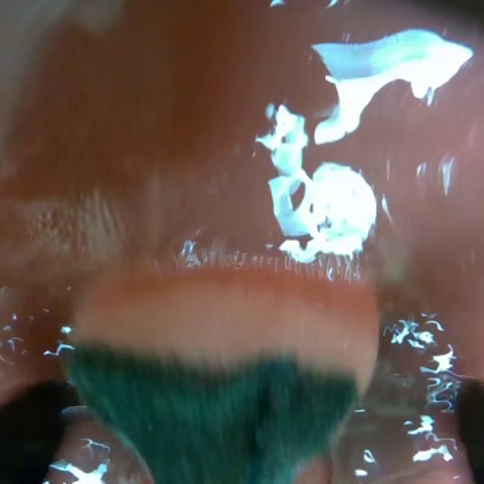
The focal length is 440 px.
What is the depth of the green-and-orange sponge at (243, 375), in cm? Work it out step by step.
Actual size ≈ 5.6 cm
Opposite edges: (66, 375), (371, 375)
Size in the image = 371 − 66 = 305 px
Depth = focal length × actual size ÷ size in the image = 440 × 5.6 ÷ 305 = 8.1 cm
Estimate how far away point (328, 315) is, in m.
0.076
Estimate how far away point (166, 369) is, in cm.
7.5
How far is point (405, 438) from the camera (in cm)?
9.2
